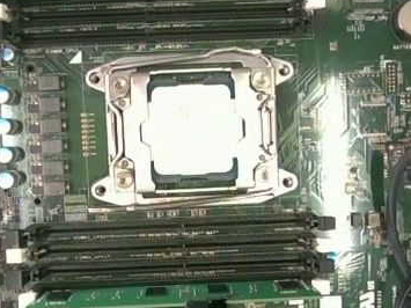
> What distance separates the processor socket seen at x=188, y=129 from the camera?
[A] 87.9 centimetres
[B] 35.2 centimetres
[C] 55.6 centimetres
[D] 22.3 centimetres
[D]
> How far does the camera sit from the white latch seen at x=322, y=286?
[A] 5.9 centimetres
[B] 11.3 centimetres
[C] 3.1 centimetres
[D] 21.5 centimetres
[D]
> Depth estimate for the spot at x=75, y=135, please.
[A] 39.6 centimetres
[B] 22.6 centimetres
[C] 69.2 centimetres
[B]
> Not the pixel distance, the real one: how far is the white latch seen at x=322, y=286 from the ram seen at x=110, y=296?
[A] 10.0 centimetres
[B] 15.3 centimetres
[A]
> What's the camera's distance to the spot at x=134, y=24?
[A] 22.7 centimetres
[B] 41.1 centimetres
[C] 12.5 centimetres
[D] 6.9 centimetres
[A]
> Roughly how far is the spot at x=75, y=135 from the processor socket seen at x=188, y=129 in the actual scene?
[A] 3.0 centimetres
[B] 5.6 centimetres
[B]
> How far is the spot at x=46, y=112 from where the picture was taken?
[A] 12.5 centimetres
[B] 22.4 centimetres
[B]
> Find the depth of the ram seen at x=110, y=296.
[A] 10.0 centimetres
[B] 44.7 centimetres
[C] 94.5 centimetres
[D] 21.1 centimetres
[D]
